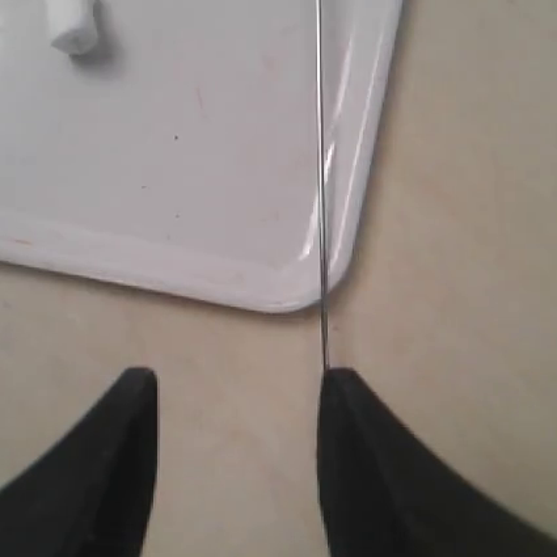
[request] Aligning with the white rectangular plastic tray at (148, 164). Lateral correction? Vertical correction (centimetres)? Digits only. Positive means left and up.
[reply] +3.5, +1.3
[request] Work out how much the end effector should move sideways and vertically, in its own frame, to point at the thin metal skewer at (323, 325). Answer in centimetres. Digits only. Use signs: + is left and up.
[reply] -3.4, -5.0
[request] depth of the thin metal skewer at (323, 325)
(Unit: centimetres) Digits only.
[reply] 25.9
